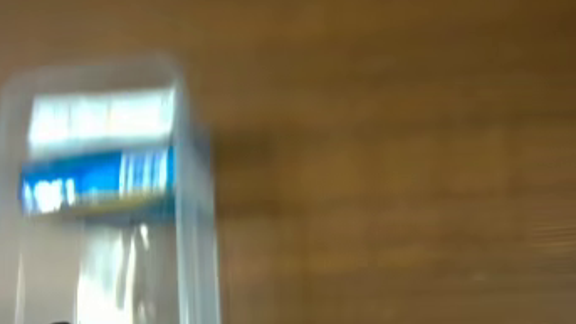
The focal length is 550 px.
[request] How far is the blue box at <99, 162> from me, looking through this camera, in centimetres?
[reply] Approx. 38.2cm
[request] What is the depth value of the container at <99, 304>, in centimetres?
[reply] Approx. 43.7cm
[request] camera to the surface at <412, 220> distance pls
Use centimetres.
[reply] Approx. 41.4cm
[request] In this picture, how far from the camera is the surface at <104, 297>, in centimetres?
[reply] Approx. 43.8cm
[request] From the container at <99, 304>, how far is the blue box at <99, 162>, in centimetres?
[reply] Approx. 12.6cm
